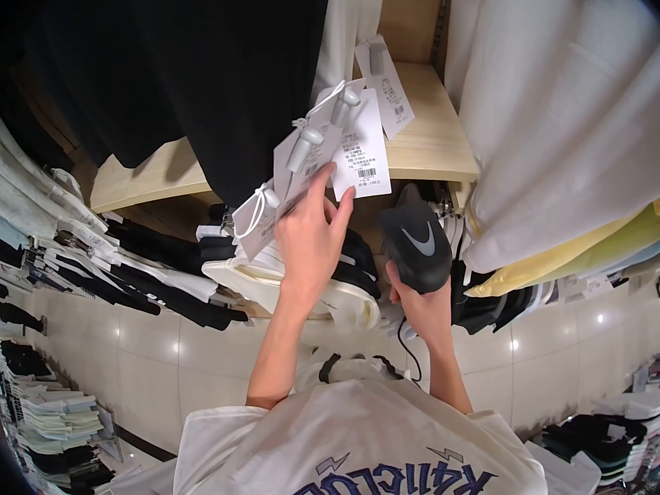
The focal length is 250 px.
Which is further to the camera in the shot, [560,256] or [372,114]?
[372,114]

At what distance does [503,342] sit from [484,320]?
86.8 centimetres

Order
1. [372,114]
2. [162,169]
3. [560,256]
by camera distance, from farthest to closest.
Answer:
[162,169] → [372,114] → [560,256]

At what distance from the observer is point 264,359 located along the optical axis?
0.34 metres

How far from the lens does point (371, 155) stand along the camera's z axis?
29.4cm

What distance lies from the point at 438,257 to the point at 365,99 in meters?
0.20

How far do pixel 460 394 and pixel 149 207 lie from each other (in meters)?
1.47

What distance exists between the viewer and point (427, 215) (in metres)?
0.27

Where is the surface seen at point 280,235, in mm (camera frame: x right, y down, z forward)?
(-58, -14, 294)

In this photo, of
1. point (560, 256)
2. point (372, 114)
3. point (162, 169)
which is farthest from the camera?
point (162, 169)

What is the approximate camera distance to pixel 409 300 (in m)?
0.29

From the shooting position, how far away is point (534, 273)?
0.19m

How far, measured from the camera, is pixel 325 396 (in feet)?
1.12

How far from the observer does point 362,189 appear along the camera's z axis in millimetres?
323

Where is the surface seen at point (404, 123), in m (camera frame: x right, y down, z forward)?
(0.107, -0.182, 0.327)

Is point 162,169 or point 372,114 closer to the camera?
point 372,114

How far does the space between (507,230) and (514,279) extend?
2.55 inches

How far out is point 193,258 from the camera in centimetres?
73.1

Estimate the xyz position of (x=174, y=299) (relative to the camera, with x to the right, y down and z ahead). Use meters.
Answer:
(-0.516, 0.166, 0.707)

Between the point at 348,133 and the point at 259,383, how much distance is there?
37.5 cm

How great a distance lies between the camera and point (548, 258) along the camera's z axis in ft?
0.52

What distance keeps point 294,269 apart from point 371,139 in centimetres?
18.1

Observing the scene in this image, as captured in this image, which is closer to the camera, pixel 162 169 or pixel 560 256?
pixel 560 256
